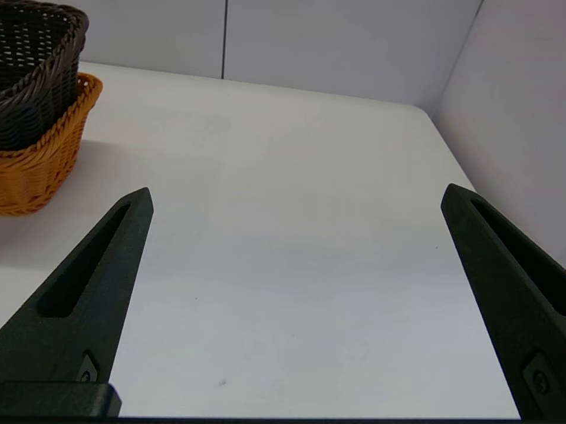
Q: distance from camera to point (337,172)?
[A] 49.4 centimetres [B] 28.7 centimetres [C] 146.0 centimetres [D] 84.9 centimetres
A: A
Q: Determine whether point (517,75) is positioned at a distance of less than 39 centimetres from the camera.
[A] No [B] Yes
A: A
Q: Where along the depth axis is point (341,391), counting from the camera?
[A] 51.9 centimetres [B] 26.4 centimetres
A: B
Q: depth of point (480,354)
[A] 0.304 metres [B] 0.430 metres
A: A
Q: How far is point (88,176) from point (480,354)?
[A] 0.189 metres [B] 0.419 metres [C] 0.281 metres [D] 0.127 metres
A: B
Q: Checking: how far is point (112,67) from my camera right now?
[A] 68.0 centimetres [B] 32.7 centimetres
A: A
